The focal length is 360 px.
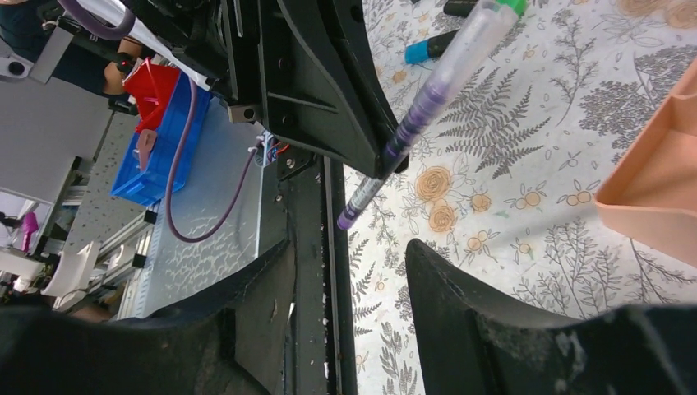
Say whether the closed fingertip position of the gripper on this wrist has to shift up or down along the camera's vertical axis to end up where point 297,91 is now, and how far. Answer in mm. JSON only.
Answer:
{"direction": "up", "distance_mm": 76}

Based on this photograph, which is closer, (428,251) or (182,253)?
(428,251)

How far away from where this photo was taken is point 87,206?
1976 millimetres

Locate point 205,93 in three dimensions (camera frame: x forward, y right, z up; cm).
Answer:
(86.3, -35.8, 26.4)

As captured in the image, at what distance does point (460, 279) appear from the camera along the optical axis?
0.315 ft

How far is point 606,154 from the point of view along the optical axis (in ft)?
0.893

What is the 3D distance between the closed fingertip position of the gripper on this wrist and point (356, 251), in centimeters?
24.8

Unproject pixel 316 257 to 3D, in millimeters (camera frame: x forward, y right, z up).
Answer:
(429, -42, -68)

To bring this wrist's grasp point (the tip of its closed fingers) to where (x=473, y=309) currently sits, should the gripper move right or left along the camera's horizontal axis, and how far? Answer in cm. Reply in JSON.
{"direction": "right", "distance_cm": 2.6}

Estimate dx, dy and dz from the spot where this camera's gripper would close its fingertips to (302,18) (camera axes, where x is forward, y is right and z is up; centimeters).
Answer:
(0.9, -2.1, 10.0)

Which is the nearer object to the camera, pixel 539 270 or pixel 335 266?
pixel 539 270

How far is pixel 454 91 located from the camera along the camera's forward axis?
115 mm

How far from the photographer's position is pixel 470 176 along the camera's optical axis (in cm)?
34.0

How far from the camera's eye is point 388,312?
1.118 feet

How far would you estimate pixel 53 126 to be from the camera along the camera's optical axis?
6.685 ft

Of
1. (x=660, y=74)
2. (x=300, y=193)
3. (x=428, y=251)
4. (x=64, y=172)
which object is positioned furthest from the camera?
(x=64, y=172)

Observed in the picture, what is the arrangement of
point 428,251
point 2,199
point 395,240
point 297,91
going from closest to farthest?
point 428,251 → point 297,91 → point 395,240 → point 2,199

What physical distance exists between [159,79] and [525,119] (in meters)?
0.796

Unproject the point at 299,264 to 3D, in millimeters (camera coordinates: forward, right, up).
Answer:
(444, -65, -78)

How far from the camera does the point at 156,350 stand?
0.047 m

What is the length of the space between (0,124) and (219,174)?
6.545 feet

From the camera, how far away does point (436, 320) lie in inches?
3.73

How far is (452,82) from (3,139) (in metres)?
2.551

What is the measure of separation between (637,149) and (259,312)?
26.0 cm

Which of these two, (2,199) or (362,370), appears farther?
(2,199)

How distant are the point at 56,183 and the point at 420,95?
252.8 centimetres

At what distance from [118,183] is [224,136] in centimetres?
31.3
